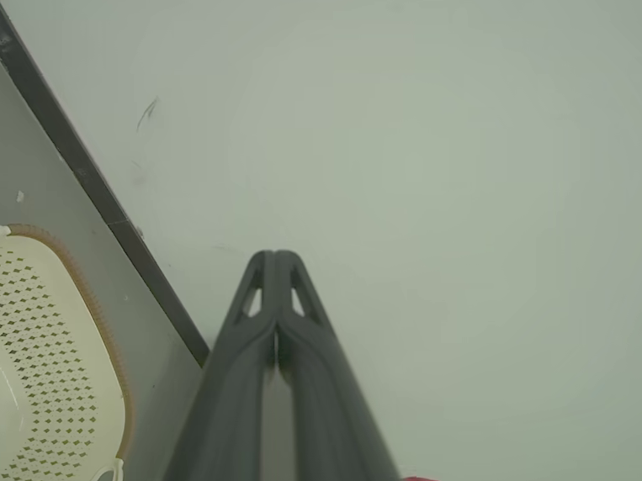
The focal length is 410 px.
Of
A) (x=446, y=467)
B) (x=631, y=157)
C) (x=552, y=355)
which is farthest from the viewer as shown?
(x=446, y=467)

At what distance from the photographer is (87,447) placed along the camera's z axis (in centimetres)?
45.3

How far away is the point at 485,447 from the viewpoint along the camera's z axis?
966 millimetres

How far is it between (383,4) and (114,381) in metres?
0.521

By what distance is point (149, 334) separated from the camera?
749 mm

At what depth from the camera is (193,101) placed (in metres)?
0.535

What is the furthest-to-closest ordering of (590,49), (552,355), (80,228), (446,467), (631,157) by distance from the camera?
(446,467) > (552,355) > (80,228) > (631,157) > (590,49)

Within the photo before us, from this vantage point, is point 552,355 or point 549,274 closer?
point 549,274

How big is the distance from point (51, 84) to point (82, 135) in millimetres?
82

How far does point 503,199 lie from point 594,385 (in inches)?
17.82

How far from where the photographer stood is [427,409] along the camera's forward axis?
2.967 feet

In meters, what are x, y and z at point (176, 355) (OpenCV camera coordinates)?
(-0.285, 0.228, 0.819)

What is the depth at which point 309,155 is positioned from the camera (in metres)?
0.572

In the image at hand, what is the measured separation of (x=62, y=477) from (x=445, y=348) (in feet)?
2.002

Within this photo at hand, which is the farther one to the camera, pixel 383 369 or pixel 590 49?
pixel 383 369

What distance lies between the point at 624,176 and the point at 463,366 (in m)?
0.427

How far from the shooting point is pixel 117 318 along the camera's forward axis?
673 millimetres

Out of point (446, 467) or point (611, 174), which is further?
point (446, 467)

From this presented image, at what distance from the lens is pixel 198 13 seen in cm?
46.6

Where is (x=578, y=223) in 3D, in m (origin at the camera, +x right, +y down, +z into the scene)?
(0.349, -0.024, 0.592)

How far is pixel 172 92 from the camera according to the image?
0.530m

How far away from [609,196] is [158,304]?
74.5 cm

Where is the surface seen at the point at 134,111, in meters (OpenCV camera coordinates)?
(-0.261, -0.180, 0.551)
